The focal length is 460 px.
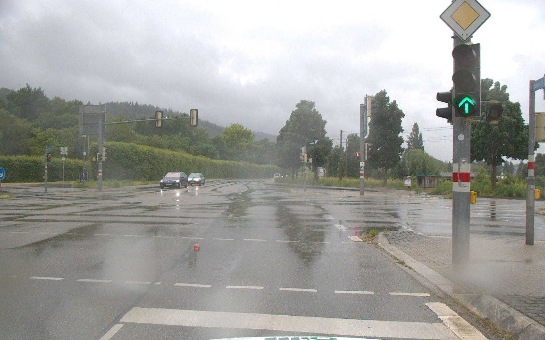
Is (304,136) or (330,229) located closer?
(330,229)

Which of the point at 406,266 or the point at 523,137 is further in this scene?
the point at 523,137

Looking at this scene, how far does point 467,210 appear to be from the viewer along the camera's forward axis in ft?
61.5

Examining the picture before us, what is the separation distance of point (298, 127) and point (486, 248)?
44.3 metres

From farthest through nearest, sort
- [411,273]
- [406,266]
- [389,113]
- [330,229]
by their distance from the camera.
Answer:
[389,113] > [330,229] > [406,266] > [411,273]

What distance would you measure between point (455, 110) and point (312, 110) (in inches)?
1803

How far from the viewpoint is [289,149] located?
174ft

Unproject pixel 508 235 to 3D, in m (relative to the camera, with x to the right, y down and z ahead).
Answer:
(5.74, 1.61, 11.37)

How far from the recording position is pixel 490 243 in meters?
9.76

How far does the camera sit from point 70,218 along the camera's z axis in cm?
1426

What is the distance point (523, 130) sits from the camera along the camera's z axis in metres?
38.9

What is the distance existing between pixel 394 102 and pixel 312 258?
3942 cm

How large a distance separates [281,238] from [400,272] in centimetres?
398

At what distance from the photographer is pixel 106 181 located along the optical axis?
1722 inches

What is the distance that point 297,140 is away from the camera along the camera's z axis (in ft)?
175

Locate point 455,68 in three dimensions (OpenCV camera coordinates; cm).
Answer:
(299, -158, 767)

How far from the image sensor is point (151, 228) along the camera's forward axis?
38.9 feet

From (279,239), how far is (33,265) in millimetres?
4846

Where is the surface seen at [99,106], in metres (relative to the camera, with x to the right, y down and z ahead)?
(-14.84, -4.90, 38.41)

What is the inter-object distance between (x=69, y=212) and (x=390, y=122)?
34007mm

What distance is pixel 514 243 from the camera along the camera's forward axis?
9.91m

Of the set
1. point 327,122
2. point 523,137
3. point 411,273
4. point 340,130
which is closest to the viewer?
point 411,273

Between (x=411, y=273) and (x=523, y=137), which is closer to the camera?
(x=411, y=273)
